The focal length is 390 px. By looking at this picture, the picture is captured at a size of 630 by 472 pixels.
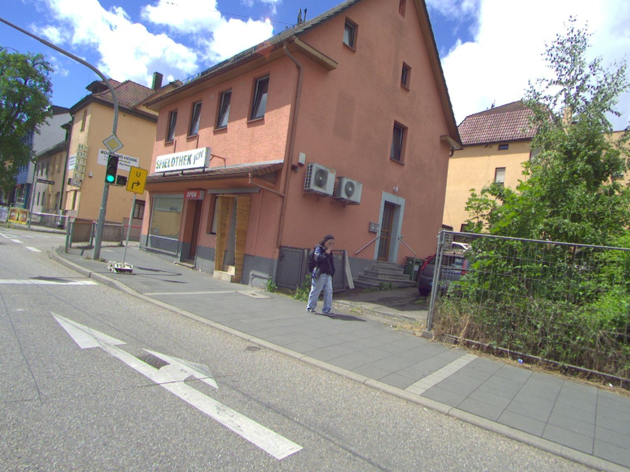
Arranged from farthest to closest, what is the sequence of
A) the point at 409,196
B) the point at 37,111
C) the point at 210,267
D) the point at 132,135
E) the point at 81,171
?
the point at 37,111
the point at 132,135
the point at 81,171
the point at 409,196
the point at 210,267

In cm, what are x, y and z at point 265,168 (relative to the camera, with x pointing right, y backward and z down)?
(-129, -1034, -171)

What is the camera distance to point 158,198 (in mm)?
17242

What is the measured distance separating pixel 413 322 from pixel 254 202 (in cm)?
583

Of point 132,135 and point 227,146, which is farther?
point 132,135

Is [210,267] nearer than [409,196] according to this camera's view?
Yes

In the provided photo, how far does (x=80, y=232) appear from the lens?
1592cm

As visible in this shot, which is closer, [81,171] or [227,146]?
[227,146]

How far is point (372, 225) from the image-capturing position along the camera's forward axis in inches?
522

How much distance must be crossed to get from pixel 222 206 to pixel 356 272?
4812 mm

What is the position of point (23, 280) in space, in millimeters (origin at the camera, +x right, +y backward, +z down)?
(-5966, -8403, 895)

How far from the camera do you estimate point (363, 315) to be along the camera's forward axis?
27.7 ft

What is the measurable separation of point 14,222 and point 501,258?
28.7 meters

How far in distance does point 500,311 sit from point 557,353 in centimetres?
103

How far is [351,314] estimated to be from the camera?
332 inches

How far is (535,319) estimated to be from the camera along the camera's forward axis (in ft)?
19.8

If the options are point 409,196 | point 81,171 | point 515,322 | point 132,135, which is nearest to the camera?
point 515,322

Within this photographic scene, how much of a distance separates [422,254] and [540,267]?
29.6 ft

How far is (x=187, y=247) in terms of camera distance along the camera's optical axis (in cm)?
1482

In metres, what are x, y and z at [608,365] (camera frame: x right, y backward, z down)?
(4.34, -5.42, 1.84)

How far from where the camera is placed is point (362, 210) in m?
13.0

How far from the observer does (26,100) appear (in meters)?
32.4

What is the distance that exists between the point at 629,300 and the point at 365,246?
8.12 meters
